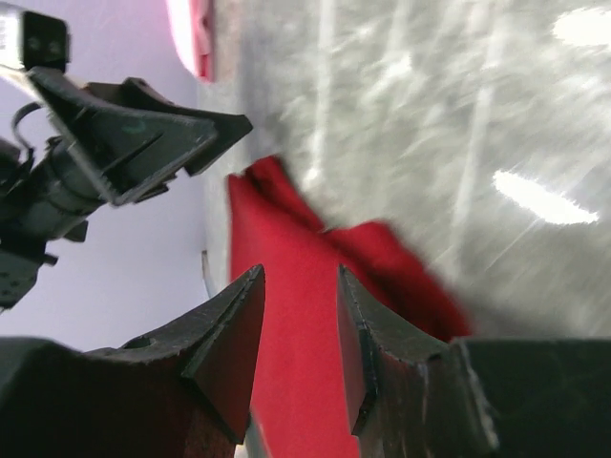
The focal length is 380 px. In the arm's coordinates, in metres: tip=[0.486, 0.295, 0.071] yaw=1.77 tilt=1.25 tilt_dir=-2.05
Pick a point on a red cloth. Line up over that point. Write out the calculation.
Red cloth: pixel (279, 234)
Spot straight below the gripper: (376, 262)
Offset right in the picture ≈ -0.085 m
Offset up in the picture ≈ -0.006 m, ignoring height (the point only appears above the landing spot because of the viewpoint)
Picture right, in the arm's axes = (cos(yaw), sin(yaw)) = (cos(1.77), sin(1.77)) = (-0.198, 0.980)
Picture up, in the arm's axes = (-sin(yaw), cos(yaw)) = (-0.980, -0.198)
Move = offset right × picture right + offset up × picture up = -0.085 × (-0.198, 0.980) + (-0.006) × (-0.980, -0.198) = (0.023, -0.082) m
Target = tip + move = (0.486, 0.295) + (0.023, -0.082) = (0.509, 0.213) m
Length of the move = √(0.023² + (-0.082)²) = 0.085 m
Lined up before the move (within 0.02 m)? 0.085 ≥ 0.02, so no
